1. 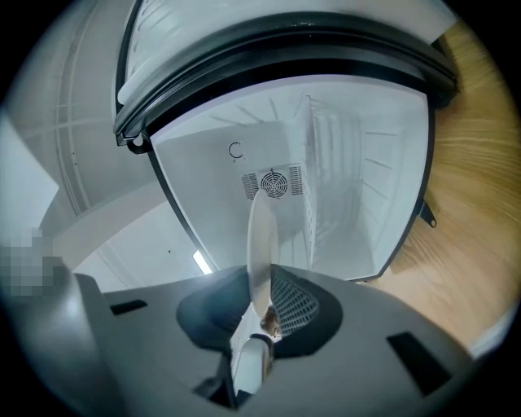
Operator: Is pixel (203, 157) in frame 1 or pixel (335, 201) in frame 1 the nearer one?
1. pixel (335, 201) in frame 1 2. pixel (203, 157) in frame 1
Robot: 2. pixel (203, 157) in frame 1
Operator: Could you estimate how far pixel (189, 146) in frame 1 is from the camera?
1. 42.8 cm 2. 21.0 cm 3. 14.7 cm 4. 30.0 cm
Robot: 2. 21.0 cm
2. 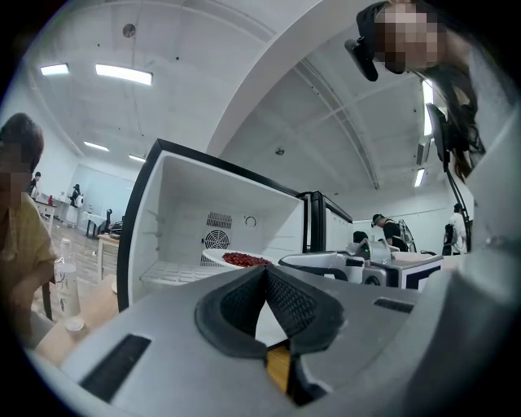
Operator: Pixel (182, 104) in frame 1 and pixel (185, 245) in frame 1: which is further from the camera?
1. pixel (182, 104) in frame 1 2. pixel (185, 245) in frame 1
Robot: 2. pixel (185, 245) in frame 1
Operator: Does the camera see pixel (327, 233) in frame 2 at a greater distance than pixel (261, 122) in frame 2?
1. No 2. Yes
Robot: 1. No
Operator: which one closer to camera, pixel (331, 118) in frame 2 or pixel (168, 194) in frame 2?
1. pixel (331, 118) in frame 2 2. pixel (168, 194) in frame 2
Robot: 2. pixel (168, 194) in frame 2
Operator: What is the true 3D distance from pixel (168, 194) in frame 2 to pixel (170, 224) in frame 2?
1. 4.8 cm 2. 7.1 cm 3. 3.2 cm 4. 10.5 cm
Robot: 4. 10.5 cm
